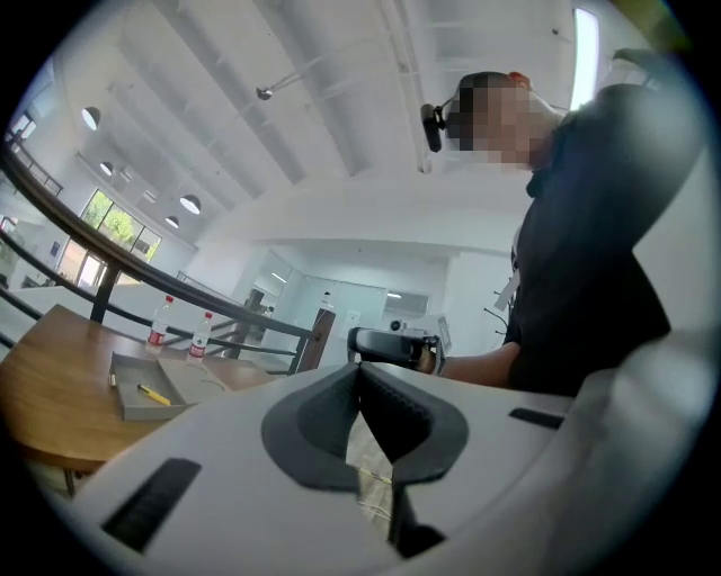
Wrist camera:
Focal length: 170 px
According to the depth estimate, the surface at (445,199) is 1.8 meters from the camera.
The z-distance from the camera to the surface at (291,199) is 3.1 meters.
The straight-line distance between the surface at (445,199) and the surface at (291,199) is 2.9 meters.
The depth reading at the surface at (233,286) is 3.1 meters.
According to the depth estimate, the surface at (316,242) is 2.5 meters from the camera.
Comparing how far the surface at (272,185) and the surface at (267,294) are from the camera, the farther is the surface at (267,294).
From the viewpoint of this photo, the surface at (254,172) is 3.2 meters away.
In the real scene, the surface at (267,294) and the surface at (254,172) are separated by 3.1 meters, point to point.
